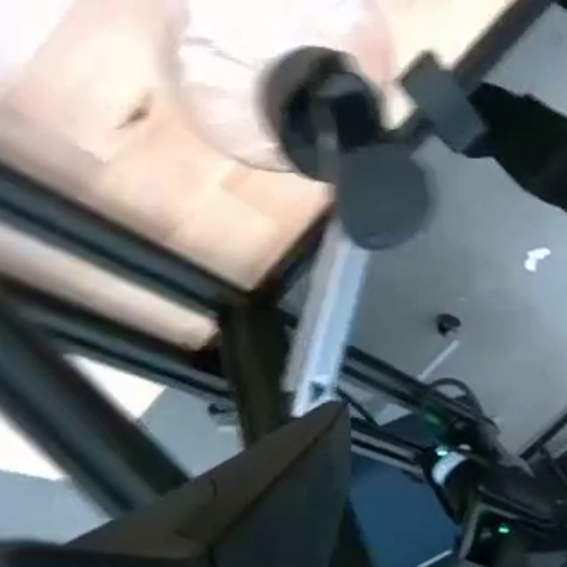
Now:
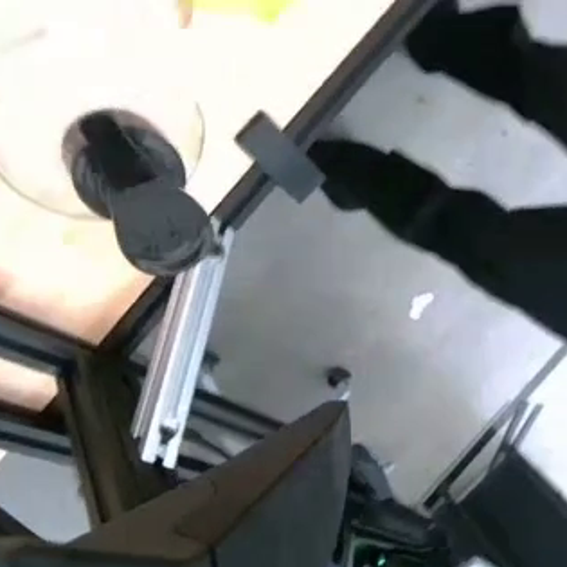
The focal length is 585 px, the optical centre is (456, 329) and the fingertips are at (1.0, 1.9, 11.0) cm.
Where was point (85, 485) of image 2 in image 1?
[243, 431]
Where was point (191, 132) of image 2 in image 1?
[382, 73]
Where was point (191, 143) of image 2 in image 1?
[379, 87]
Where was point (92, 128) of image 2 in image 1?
[293, 69]
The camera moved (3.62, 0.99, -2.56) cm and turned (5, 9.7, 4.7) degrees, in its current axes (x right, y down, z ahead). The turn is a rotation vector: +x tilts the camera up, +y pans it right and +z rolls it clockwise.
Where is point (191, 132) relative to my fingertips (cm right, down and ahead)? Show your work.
Same point in image 1: (382, 73)
Lens distortion: small
Without the rotation = (382, 73) rotated by (-5, -9.7, -4.7) degrees = (263, 134)
Parallax in x = 263 - 191 = 72 px
Pixels from centre = 263 - 456 = -193 px
Depth = (focal length · move right - pixels from centre · move ahead) / parallax = (585 · 3.62 - (-193) · (-2.56)) / 72 = (2117.7 - 494.08) / 72 = 1623.62 / 72 = 22.6 cm
Right of the camera = (x - centre x) · depth / focal length = (191 - 456) · 22.6 / 585 = -10.2 cm
Down from the camera = (y - centre y) · depth / focal length = (132 - 329) · 22.6 / 585 = -7.6 cm
From the fingertips = (right, down, depth) - fingertips = (-10.2, -7.6, 22.6) - (1.0, 1.9, 11.0) = (-11.2, -9.5, 11.6) cm
Between the fingers? no
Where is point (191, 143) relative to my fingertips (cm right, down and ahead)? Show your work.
Same point in image 1: (379, 87)
Lens distortion: small
Without the rotation = (379, 87) rotated by (-5, -9.7, -4.7) degrees = (261, 148)
Parallax in x = 261 - 191 = 70 px
Pixels from centre = 261 - 456 = -195 px
Depth = (focal length · move right - pixels from centre · move ahead) / parallax = (585 · 3.62 - (-195) · (-2.56)) / 70 = (2117.7 - 499.2) / 70 = 1618.5 / 70 = 23.1 cm
Right of the camera = (x - centre x) · depth / focal length = (191 - 456) · 23.1 / 585 = -10.5 cm
Down from the camera = (y - centre y) · depth / focal length = (143 - 329) · 23.1 / 585 = -7.3 cm
From the fingertips = (right, down, depth) - fingertips = (-10.5, -7.3, 23.1) - (1.0, 1.9, 11.0) = (-11.5, -9.2, 12.1) cm
Between the fingers? no
